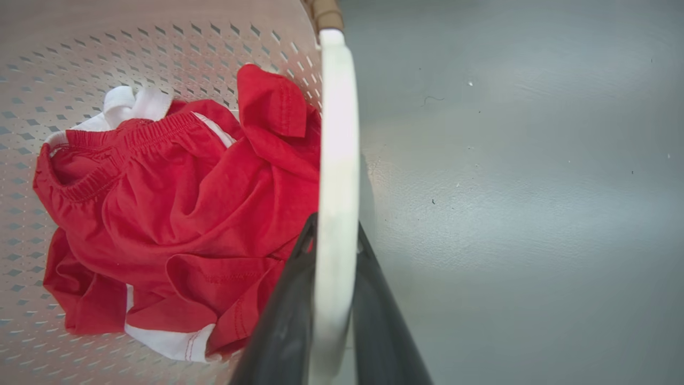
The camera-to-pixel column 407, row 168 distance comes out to 0.220 m.
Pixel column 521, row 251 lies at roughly 0.205 m from the camera.
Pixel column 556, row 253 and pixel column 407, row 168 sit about 0.132 m from each other.
